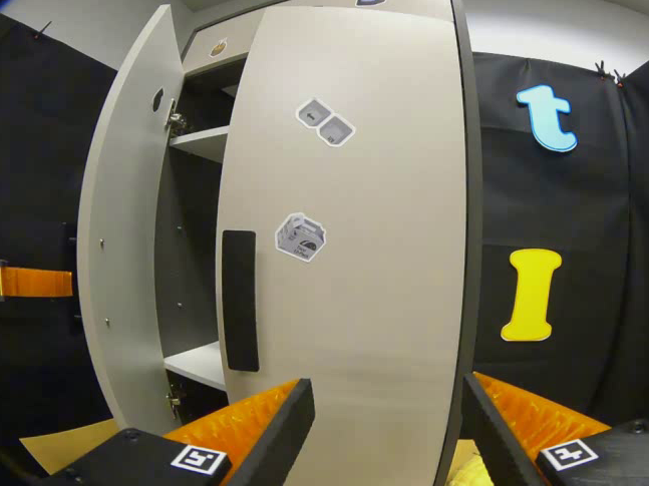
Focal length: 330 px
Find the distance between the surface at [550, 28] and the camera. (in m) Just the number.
0.78

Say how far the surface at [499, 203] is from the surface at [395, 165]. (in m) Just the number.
0.65

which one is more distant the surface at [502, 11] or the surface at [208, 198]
surface at [502, 11]

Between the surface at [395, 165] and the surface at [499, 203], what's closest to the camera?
surface at [395, 165]

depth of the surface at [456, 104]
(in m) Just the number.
0.30

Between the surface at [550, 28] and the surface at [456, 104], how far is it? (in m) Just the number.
1.22

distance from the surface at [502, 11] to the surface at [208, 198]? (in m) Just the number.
1.41

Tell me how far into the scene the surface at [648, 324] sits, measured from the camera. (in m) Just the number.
0.56

